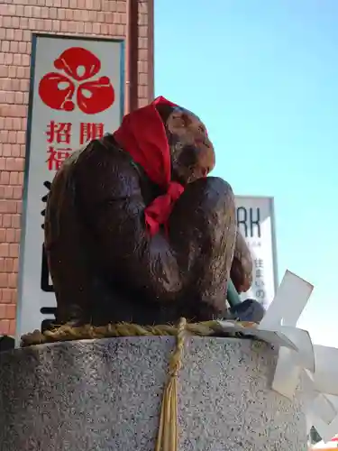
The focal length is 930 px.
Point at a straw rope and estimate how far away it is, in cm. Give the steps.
Location: (120, 331)
Endpoints: (21, 338), (253, 326)
Size in pixels = sqrt((253 - 21)^2 + (338 - 326)^2) = 232 px
Actual size ≈ 64.3 cm
Depth = focal length * actual size / size in pixels = 930 * 64.3 / 232 = 257.8 cm
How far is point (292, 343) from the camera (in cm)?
253.6
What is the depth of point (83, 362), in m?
2.505
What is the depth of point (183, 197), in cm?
284.4
